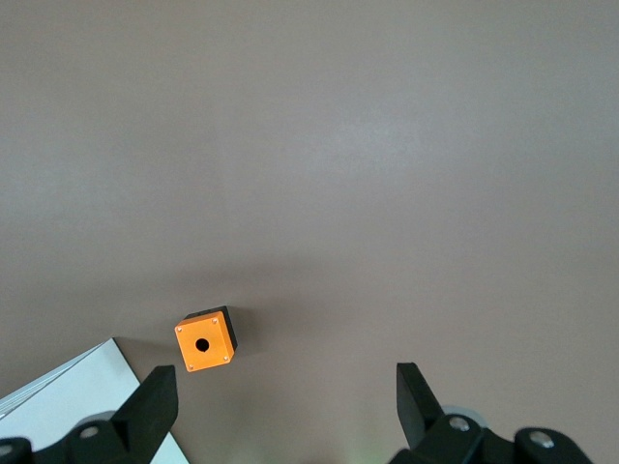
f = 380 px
1. Find the real distance, not the image one, between the orange box located at [205, 340] and the cabinet located at [78, 400]. I need it in mm. Use a full sentence.
A straight line from the orange box located at [205, 340] to the cabinet located at [78, 400] would be 184 mm long.
2. Depth-wise, how much farther is the orange box located at [205, 340] than point [419, 406]? I need it in mm. Use a full sentence.
Relative to the camera, the orange box located at [205, 340] is deeper than point [419, 406] by 483 mm.
3. distance point [405, 43] and point [507, 87]
I need it in mm. Tell me briefly.
Point [405, 43] and point [507, 87] are 180 mm apart.
4. quick check: point [405, 43] or the cabinet located at [78, 400] closer to cam? Use a full sentence.
When point [405, 43] and the cabinet located at [78, 400] are compared by distance to the camera, the closer is the cabinet located at [78, 400].
5. Depth reading at point [490, 215]? I need it in mm. Tell me briefly.
In camera coordinates, point [490, 215] has a depth of 626 mm.
6. please estimate depth for point [507, 87]
I need it in mm. Tell me briefly.
Point [507, 87] lies at roughly 601 mm from the camera.
7. Point [78, 159] closer than 300 mm to the lens? Return a boolean.
False
8. camera to point [55, 362] distance pls
I need it in mm. Use a full sentence.
From where the picture was taken, point [55, 362] is about 658 mm away.
